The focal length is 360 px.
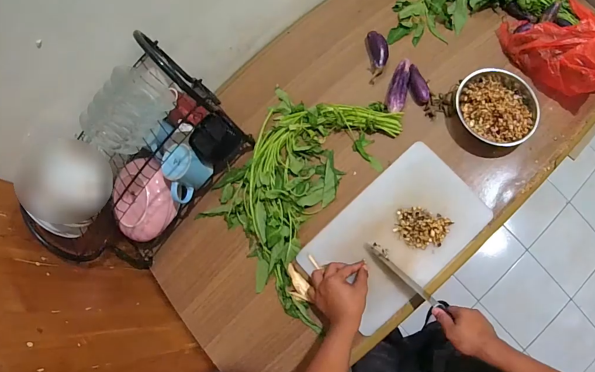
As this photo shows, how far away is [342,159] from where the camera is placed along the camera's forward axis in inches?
30.68

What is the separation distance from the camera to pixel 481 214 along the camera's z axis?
2.173 feet

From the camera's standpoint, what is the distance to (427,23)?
0.80 m

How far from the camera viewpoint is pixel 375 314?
0.67m

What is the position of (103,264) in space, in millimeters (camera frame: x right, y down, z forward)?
(-464, 163, 741)

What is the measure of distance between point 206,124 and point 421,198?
47.9 cm

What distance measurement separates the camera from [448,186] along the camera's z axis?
0.69 metres

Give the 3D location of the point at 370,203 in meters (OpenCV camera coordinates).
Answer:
(0.151, 0.036, 0.732)

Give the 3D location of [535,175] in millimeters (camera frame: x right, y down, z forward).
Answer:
(500, -35, 644)

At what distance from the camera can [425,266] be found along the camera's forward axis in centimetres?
66.9

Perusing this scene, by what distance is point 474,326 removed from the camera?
519 millimetres

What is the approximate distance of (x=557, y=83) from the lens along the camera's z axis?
62.0 cm

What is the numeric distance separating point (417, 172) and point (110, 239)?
2.578 feet

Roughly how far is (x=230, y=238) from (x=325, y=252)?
0.23 metres

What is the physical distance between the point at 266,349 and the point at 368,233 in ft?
1.11

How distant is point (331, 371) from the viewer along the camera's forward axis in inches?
19.51

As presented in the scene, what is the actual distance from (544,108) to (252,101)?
0.69 meters
